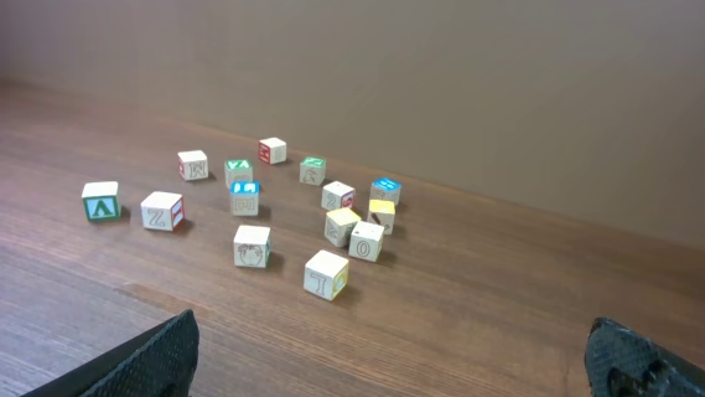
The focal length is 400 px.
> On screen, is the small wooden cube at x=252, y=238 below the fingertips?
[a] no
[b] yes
[a]
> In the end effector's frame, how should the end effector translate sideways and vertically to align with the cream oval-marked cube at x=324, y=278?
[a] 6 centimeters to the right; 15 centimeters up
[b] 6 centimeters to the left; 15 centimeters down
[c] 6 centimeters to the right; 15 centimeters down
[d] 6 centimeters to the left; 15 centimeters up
[b]
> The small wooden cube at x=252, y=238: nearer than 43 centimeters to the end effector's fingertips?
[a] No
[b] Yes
[b]
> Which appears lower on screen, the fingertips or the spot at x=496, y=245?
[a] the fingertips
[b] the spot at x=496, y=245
[a]
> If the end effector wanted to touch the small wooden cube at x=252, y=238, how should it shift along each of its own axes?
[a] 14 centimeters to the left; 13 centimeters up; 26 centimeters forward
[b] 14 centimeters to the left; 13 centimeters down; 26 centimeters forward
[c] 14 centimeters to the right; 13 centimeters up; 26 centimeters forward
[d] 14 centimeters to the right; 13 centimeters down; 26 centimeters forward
[b]
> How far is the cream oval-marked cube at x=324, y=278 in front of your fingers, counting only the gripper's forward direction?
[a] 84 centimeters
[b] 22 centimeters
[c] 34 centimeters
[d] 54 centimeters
[b]
